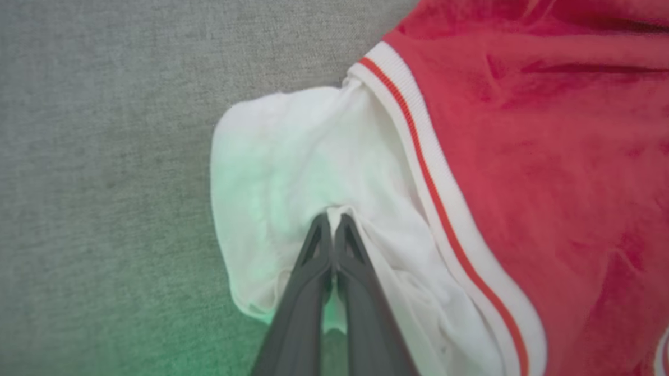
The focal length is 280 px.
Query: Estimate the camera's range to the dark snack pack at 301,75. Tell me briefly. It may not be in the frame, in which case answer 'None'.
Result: None
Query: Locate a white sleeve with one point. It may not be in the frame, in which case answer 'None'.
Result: 272,162
